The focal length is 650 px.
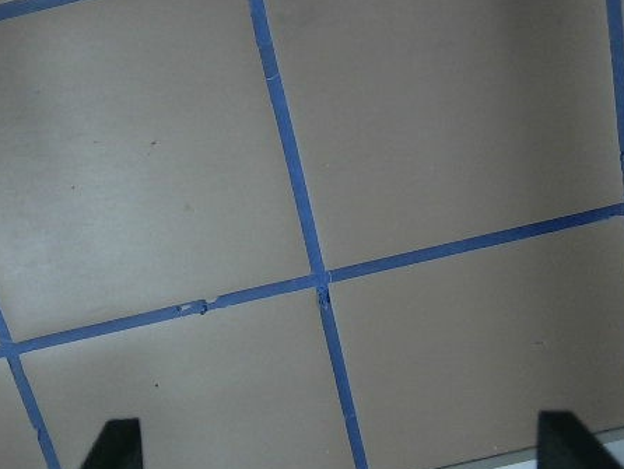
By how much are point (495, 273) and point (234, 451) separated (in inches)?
10.07

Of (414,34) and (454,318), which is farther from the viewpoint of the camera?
(454,318)

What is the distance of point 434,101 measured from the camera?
460 mm

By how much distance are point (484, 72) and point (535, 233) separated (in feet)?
0.423

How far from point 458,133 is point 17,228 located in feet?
1.078

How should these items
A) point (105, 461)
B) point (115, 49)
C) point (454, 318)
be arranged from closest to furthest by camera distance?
1. point (105, 461)
2. point (115, 49)
3. point (454, 318)

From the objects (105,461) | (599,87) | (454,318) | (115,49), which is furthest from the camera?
(454,318)

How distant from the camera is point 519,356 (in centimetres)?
53.2

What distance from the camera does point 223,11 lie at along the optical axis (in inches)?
16.96

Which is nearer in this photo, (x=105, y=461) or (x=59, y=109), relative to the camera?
(x=105, y=461)

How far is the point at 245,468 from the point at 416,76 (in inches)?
13.56

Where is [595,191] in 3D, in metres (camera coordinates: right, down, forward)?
(0.210, -0.032, 0.489)

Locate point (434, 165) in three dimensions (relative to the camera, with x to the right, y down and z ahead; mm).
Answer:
(89, -50, 475)

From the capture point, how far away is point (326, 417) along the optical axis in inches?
21.25

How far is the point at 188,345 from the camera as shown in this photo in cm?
51.1

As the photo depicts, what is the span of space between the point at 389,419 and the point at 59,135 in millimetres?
340

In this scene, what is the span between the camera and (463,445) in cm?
55.6

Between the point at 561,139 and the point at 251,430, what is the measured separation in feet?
1.085

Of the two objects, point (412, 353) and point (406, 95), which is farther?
point (412, 353)

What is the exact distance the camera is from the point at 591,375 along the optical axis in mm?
542

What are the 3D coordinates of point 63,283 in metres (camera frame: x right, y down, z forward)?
(-0.188, 0.037, 0.488)

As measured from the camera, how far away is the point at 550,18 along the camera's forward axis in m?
0.446

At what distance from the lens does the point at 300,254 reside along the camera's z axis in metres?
0.491
